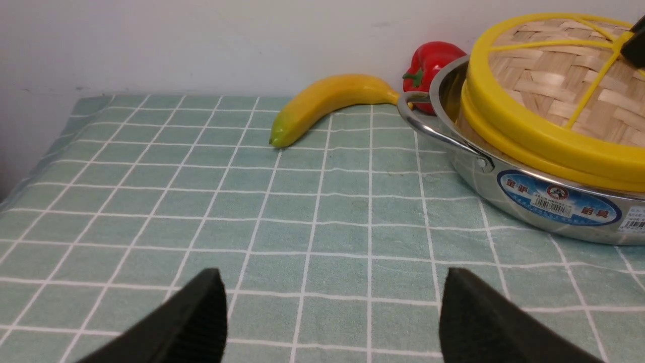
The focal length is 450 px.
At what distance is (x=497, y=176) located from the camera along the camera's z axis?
33.9 cm

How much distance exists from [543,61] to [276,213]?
0.247 meters

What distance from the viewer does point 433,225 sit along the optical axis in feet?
1.210

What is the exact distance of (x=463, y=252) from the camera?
1.124ft

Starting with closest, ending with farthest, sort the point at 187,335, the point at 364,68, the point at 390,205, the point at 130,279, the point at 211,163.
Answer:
the point at 187,335, the point at 130,279, the point at 390,205, the point at 211,163, the point at 364,68

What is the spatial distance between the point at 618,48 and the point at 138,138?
447mm

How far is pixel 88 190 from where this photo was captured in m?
0.412

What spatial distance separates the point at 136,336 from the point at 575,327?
28.7cm

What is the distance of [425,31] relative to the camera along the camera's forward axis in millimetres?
514

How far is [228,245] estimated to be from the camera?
353 millimetres

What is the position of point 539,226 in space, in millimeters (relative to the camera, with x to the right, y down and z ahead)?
(160, 29, 338)

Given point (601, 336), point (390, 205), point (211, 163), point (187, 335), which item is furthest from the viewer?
point (211, 163)

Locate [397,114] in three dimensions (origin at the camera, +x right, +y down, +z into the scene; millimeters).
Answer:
(85, -84, 525)

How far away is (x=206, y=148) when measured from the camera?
0.470 meters

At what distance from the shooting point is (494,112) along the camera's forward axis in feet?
1.050

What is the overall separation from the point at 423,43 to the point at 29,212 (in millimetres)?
430

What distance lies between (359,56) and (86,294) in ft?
1.239

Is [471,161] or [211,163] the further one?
[211,163]

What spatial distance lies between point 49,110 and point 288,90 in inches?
12.61

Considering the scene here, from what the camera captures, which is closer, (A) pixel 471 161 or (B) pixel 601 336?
(B) pixel 601 336

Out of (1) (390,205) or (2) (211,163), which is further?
(2) (211,163)

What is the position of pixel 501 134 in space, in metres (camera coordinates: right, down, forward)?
(0.126, -0.038, 0.325)

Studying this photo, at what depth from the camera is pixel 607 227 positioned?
1.004 ft
